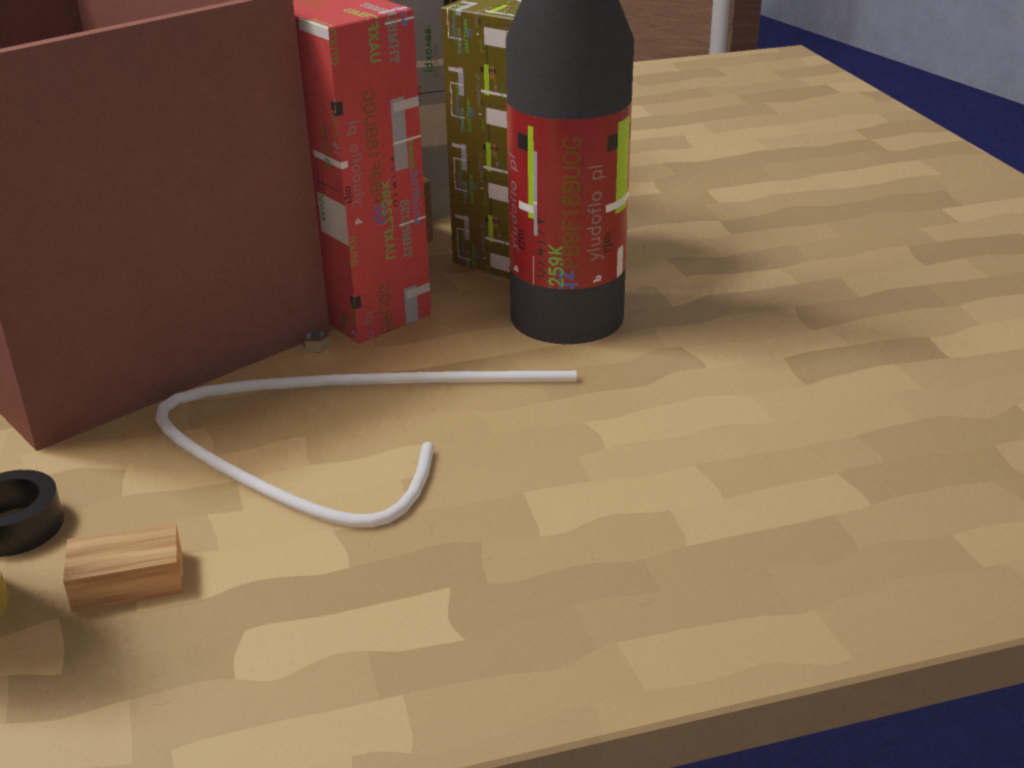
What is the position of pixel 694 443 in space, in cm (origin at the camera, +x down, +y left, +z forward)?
(3.4, -10.3, 67.1)

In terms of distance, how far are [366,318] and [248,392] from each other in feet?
0.303

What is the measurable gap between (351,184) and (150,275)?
0.130 meters

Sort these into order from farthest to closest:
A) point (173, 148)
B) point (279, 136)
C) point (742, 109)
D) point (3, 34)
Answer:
point (742, 109)
point (3, 34)
point (279, 136)
point (173, 148)

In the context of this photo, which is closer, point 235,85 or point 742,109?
point 235,85

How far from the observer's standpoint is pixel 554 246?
733mm

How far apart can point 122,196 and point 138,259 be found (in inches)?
1.52

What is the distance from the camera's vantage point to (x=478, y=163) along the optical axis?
81.5 centimetres

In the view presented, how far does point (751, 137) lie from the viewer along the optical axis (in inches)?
42.62

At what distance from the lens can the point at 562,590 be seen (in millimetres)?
568

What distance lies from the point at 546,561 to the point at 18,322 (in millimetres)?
310

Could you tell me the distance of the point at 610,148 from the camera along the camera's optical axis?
2.318 ft

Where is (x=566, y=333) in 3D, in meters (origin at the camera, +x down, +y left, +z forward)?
(-0.032, -0.035, 0.764)

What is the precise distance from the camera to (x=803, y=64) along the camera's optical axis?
1.266 m

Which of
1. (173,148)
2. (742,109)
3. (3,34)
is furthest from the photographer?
(742,109)

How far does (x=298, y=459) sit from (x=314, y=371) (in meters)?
0.095

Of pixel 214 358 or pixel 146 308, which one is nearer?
pixel 146 308

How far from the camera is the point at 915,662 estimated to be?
0.525 metres

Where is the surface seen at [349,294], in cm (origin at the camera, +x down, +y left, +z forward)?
(-5.7, 10.3, 75.7)

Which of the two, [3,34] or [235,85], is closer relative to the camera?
[235,85]

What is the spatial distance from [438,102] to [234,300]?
0.257 metres

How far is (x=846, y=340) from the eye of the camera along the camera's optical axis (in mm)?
767

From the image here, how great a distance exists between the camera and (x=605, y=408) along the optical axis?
0.703 m
